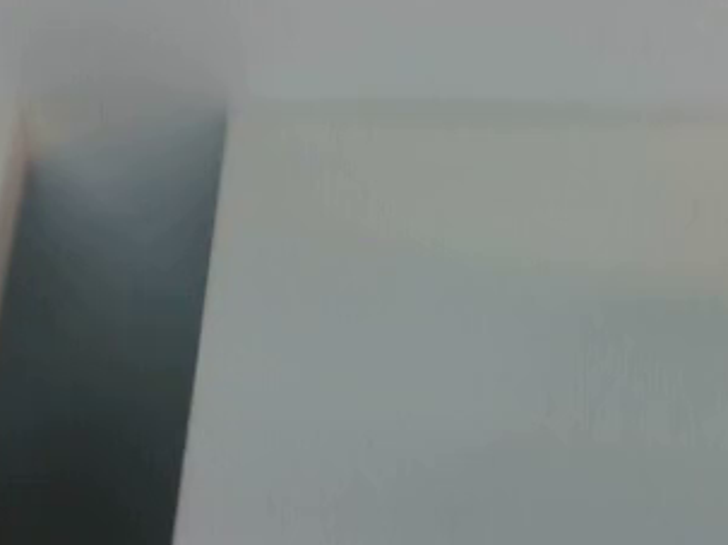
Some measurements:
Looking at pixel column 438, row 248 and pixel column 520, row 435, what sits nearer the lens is pixel column 520, row 435.
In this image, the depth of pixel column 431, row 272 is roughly 571 mm.
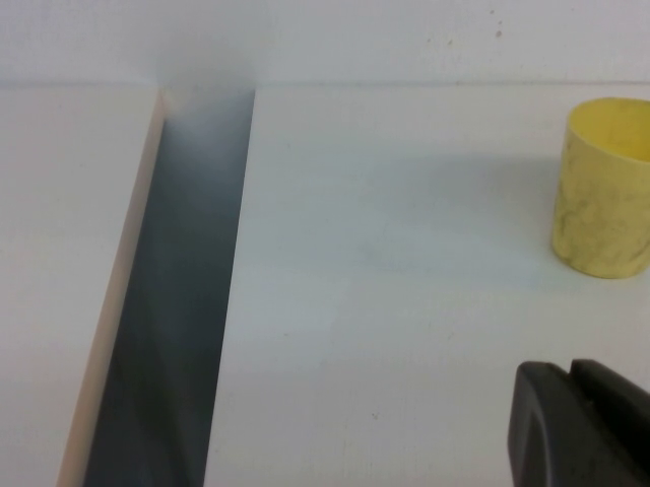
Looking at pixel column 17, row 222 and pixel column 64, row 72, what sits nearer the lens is pixel column 17, row 222.
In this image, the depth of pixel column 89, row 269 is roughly 374 mm.
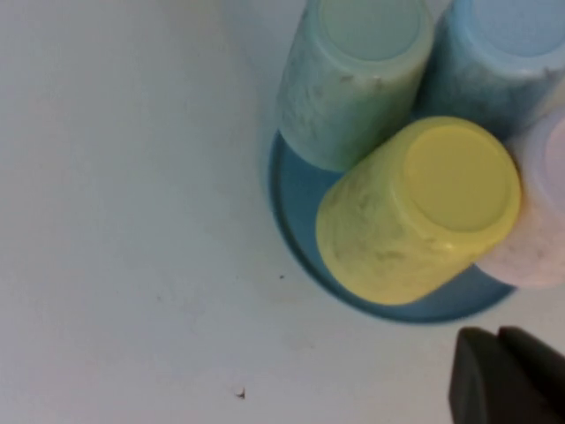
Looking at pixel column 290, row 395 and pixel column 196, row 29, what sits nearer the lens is pixel column 290, row 395.
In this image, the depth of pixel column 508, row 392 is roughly 87 mm.
